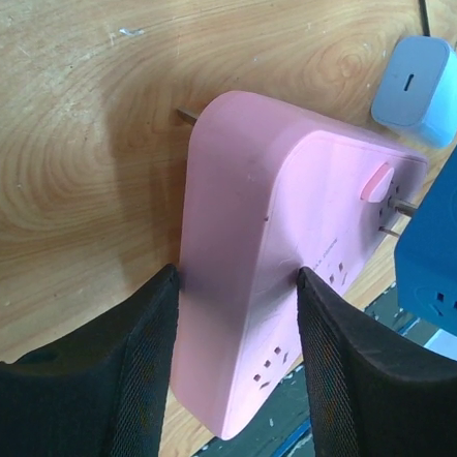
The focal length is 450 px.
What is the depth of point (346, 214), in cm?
16.0
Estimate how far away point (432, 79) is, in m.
0.195
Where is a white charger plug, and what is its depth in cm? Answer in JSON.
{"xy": [428, 82], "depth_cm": 19.6}
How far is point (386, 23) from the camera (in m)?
0.198
